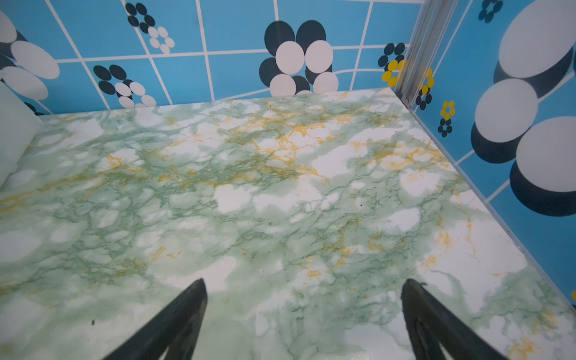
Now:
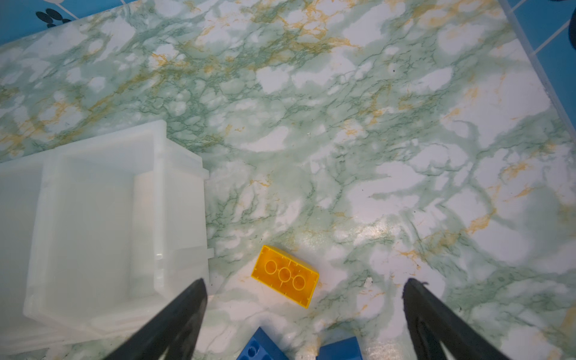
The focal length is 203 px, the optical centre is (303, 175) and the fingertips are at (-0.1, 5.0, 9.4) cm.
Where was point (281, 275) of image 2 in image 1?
out of view
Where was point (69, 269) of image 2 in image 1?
out of view
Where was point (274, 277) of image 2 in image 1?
out of view
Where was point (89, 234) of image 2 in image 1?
out of view
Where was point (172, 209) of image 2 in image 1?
out of view
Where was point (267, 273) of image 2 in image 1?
out of view
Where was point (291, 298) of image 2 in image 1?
out of view
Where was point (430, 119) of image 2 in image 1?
[405, 266]
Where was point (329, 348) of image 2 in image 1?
out of view
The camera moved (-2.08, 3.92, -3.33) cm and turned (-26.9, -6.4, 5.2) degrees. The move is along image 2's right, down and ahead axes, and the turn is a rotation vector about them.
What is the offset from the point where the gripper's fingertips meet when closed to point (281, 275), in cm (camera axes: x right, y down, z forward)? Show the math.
In image 1: out of view, so can't triangulate
Estimated depth ≈ 20.4 cm
Right of the camera ≈ -2.2 cm
Down from the camera ≈ 9.5 cm
From the fingertips = (right, down, depth) − fingertips = (-2.2, 9.5, 20.4) − (-0.1, 5.0, 9.4) = (-2.1, 4.5, 11.0) cm
Between the fingers? no
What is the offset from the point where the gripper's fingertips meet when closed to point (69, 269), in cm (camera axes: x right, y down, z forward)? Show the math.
In image 1: out of view, so can't triangulate
Estimated depth ≈ 18.5 cm
Right of the camera ≈ -21.6 cm
Down from the camera ≈ 8.1 cm
From the fingertips = (right, down, depth) − fingertips = (-21.6, 8.1, 18.5) − (-0.1, 5.0, 9.4) = (-21.5, 3.1, 9.1) cm
Between the fingers? no
